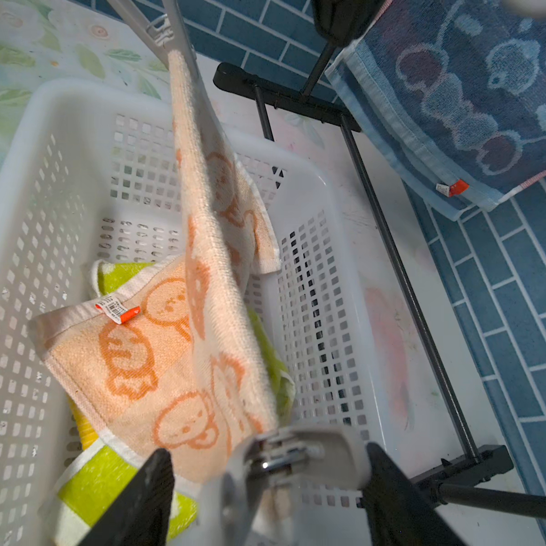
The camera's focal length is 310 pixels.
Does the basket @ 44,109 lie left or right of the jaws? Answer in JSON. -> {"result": "left"}
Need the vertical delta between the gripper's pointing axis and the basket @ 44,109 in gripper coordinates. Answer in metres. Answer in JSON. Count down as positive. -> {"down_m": -0.094}
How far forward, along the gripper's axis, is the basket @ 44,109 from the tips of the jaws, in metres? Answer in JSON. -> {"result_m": 0.178}
